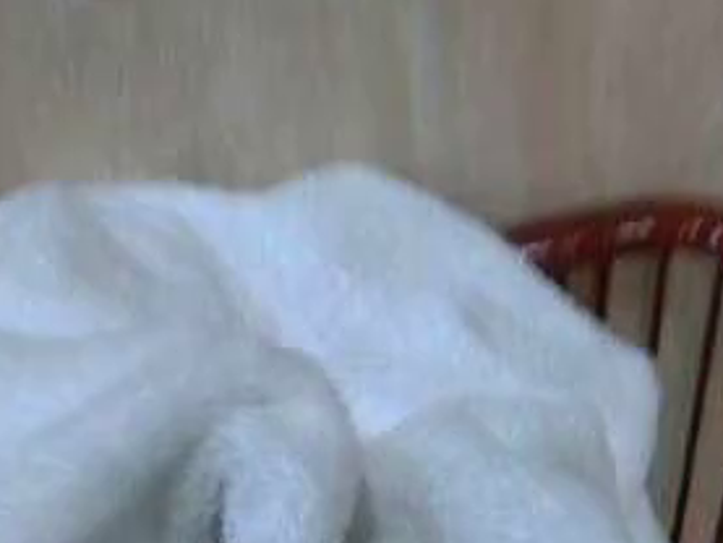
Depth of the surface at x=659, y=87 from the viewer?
12.1 inches or so.
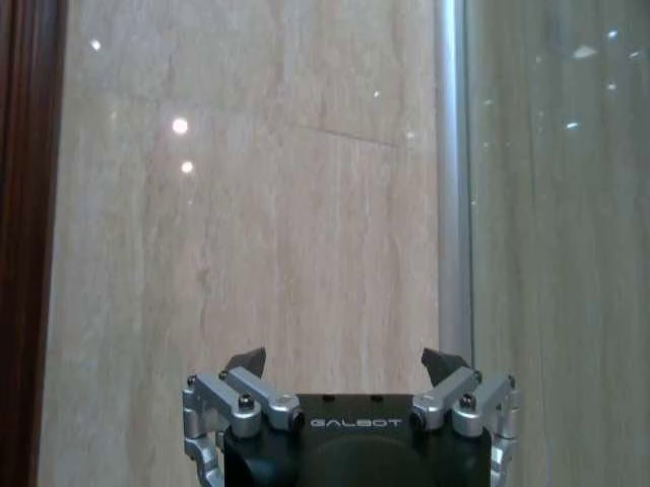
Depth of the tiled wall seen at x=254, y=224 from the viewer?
16.6 inches or so.
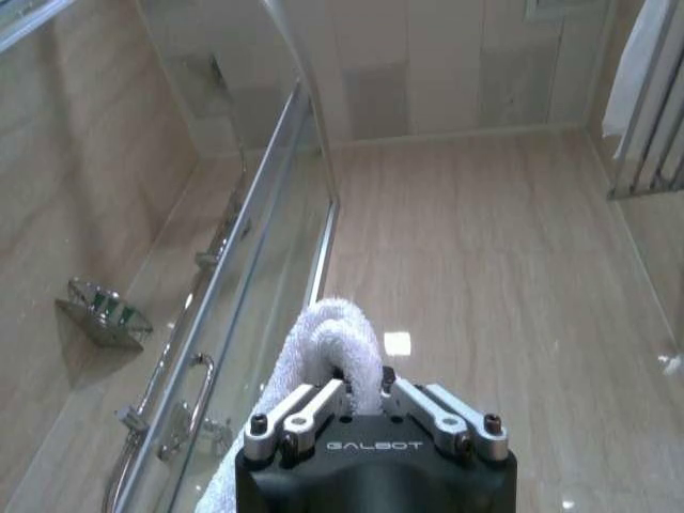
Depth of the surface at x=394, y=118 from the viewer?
64.7 inches or so.
